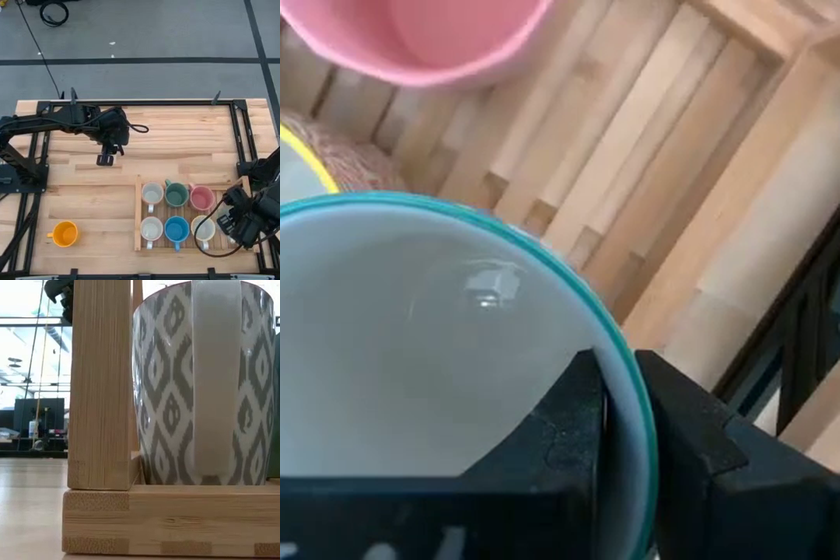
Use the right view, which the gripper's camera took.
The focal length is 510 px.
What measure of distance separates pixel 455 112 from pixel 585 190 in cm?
7.2

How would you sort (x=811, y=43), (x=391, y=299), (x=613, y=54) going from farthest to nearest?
(x=613, y=54), (x=811, y=43), (x=391, y=299)

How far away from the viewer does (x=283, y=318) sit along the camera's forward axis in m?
0.113

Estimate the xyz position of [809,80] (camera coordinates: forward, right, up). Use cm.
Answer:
(21.5, 10.8, 8.6)

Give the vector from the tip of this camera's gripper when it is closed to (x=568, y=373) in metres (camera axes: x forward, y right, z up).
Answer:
(-0.016, -0.012, 0.002)

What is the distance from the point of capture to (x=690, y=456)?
0.224 ft

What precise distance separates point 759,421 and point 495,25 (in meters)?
0.235

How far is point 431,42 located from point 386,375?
0.525 ft

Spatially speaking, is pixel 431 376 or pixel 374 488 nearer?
pixel 374 488

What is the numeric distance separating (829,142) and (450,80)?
19.8 centimetres

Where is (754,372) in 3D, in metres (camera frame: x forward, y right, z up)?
(0.263, 0.103, -0.049)

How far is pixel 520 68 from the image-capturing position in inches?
9.21

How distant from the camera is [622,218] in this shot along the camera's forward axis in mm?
254

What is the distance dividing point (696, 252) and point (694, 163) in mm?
46

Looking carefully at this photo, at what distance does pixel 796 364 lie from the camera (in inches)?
9.06

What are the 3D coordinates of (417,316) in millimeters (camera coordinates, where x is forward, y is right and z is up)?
(133, -37, -10)

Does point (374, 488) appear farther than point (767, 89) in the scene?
No

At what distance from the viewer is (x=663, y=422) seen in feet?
0.262

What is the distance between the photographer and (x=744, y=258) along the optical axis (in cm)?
26.3

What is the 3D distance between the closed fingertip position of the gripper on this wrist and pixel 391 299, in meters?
0.061

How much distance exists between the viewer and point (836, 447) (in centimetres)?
9.7

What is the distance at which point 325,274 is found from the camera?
11.3 cm

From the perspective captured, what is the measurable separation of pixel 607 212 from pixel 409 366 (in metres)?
0.145

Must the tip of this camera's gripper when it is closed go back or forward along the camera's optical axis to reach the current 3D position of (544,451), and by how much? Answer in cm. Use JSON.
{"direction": "back", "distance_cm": 4.5}

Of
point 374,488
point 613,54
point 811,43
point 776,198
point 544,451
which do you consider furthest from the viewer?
point 776,198

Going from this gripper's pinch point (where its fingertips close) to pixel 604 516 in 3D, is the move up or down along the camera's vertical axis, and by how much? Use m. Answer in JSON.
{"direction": "down", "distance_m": 0.021}
